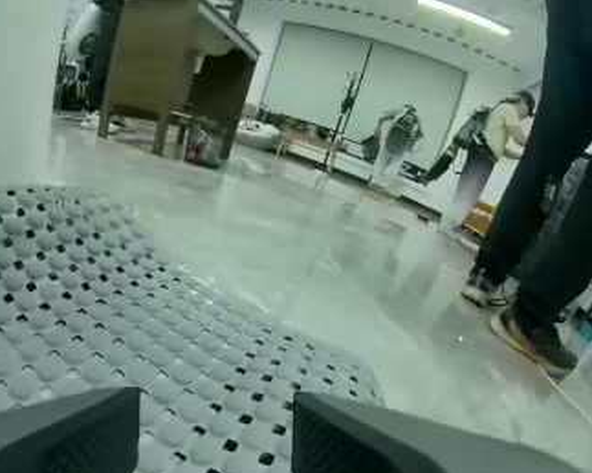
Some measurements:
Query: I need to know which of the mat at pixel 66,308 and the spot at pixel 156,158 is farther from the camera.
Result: the spot at pixel 156,158
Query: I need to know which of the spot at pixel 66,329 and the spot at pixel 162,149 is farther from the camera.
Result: the spot at pixel 162,149
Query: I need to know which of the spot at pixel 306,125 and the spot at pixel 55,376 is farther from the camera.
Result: the spot at pixel 306,125
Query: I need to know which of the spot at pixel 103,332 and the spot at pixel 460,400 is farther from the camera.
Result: the spot at pixel 460,400
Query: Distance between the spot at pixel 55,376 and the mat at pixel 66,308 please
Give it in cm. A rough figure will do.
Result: 8 cm
